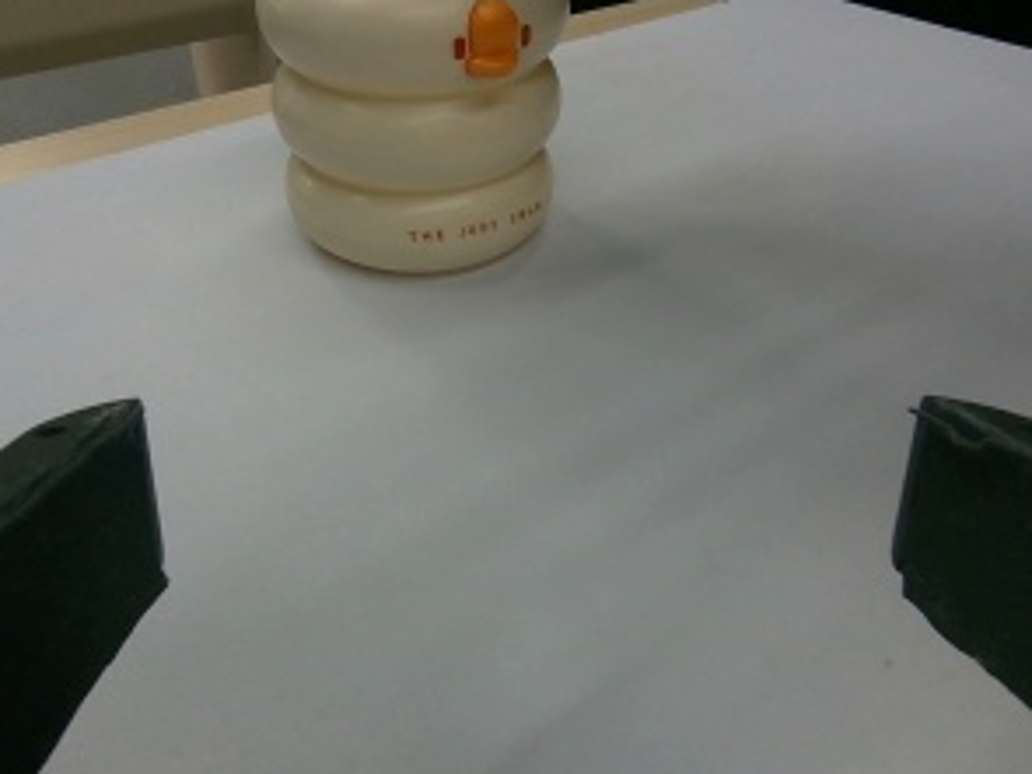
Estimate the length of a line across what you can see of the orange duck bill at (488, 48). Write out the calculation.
Real size ≈ 2.1 cm
Edges: (477, 74), (508, 4)
Apparent size = √((508 - 477)² + (74 - 4)²) = 77 px
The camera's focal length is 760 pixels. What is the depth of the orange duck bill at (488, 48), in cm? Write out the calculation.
Depth = focal length · real size / apparent size = 760 · 2.1 / 77 = 20.7 cm
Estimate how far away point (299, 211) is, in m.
0.283
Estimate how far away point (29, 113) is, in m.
1.732
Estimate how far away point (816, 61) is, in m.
0.463
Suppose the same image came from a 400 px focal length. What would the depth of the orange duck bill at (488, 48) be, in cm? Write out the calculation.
Depth = focal length · real size / apparent size = 400 · 2.1 / 77 = 10.9 cm
